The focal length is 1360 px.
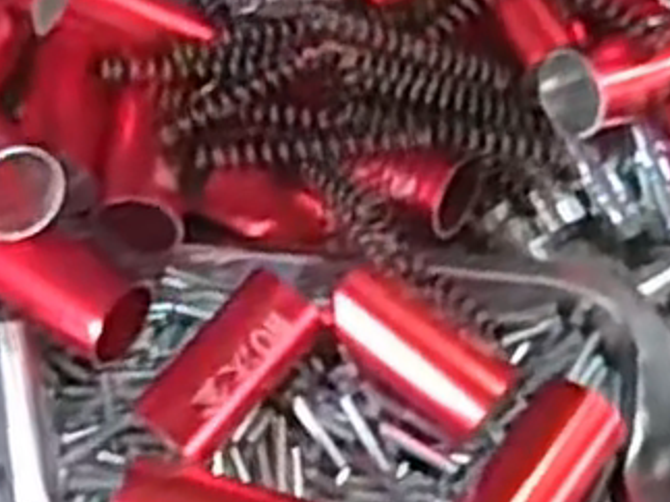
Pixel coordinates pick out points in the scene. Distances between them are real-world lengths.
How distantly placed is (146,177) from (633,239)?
0.178m

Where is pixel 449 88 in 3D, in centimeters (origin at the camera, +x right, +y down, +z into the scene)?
(3.8, -5.4, 45.5)

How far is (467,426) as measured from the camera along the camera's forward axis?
420 mm

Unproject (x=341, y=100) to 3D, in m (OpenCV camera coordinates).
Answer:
(0.002, -0.049, 0.443)

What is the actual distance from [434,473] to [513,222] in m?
0.103

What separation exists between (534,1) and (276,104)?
10.2 centimetres

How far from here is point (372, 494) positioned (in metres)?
0.431

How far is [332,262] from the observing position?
1.502 feet

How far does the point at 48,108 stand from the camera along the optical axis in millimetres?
458

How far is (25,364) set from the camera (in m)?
0.424

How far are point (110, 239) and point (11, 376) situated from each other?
0.194ft

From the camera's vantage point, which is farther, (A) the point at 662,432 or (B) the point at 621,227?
(B) the point at 621,227

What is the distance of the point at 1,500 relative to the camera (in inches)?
15.91

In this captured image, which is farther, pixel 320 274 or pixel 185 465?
pixel 320 274

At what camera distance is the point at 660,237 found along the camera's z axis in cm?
48.5

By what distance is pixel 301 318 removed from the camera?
1.383 feet

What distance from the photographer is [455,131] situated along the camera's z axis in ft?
1.504

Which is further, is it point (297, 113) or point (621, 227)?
point (621, 227)

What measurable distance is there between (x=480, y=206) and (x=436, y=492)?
111mm

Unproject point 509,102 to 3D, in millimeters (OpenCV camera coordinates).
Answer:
(60, -51, 470)
